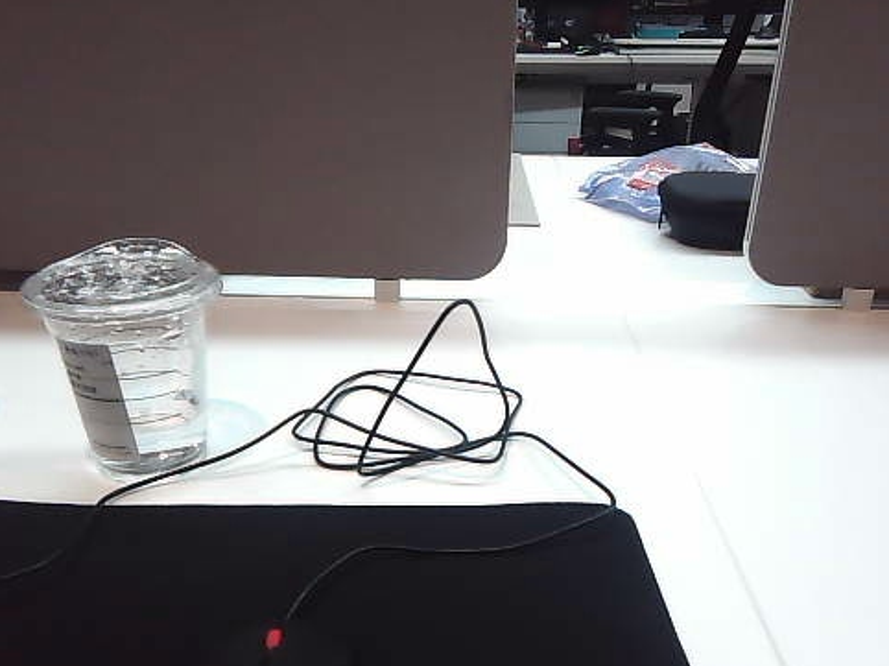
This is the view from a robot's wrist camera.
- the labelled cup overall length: 13 centimetres
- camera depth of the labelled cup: 42 centimetres
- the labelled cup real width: 7 centimetres
